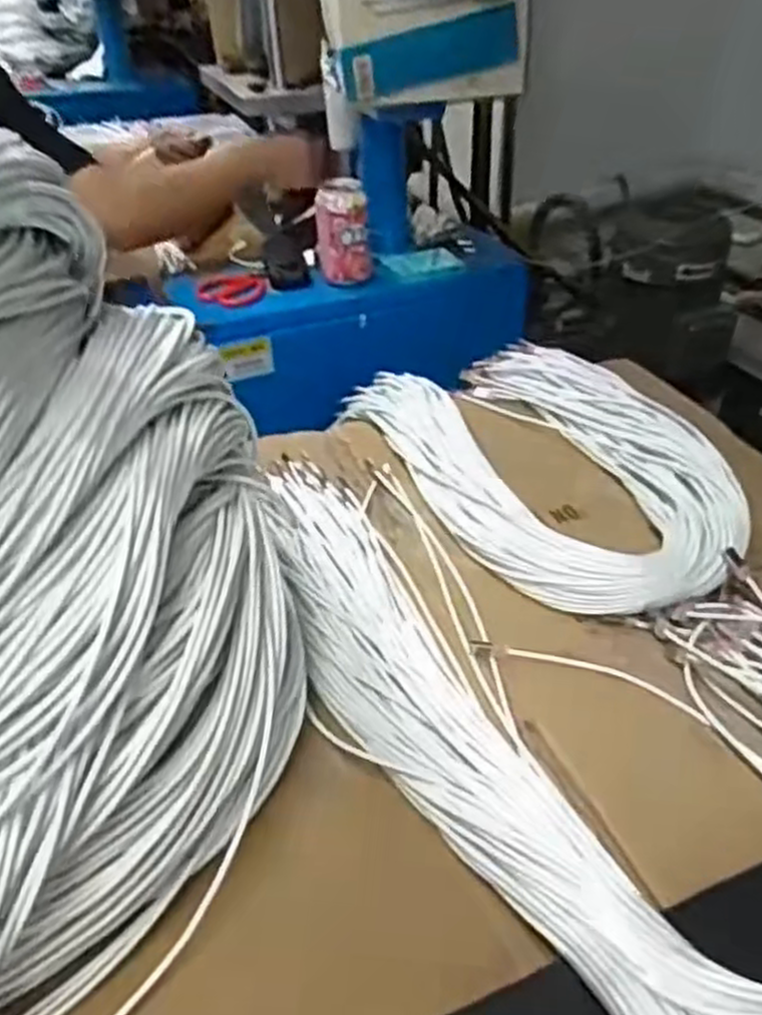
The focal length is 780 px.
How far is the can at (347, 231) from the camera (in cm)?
97.0
